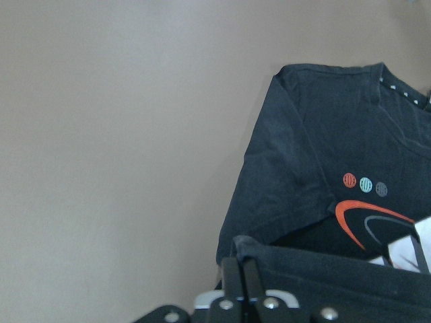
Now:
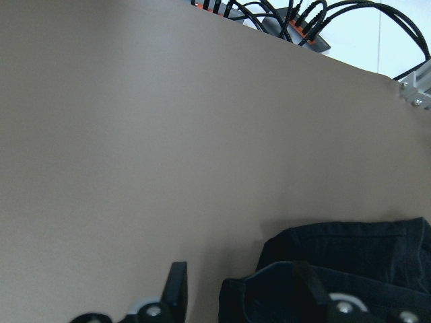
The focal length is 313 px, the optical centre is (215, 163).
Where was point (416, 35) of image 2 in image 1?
out of view
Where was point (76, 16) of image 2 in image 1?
out of view
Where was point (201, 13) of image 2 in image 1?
out of view
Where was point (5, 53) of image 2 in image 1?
out of view
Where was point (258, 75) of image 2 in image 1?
out of view
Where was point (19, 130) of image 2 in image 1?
out of view
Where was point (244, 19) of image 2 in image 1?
out of view
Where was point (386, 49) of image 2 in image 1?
out of view
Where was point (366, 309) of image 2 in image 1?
on the gripper
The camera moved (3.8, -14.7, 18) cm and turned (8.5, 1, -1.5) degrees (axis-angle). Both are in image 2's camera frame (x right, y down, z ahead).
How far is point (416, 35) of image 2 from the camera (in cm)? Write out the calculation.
In image 1: out of view, so can't triangulate
Depth by eye ≈ 39.9 cm
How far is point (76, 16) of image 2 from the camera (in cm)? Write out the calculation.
In image 1: out of view, so can't triangulate
Depth by eye ≈ 31.6 cm
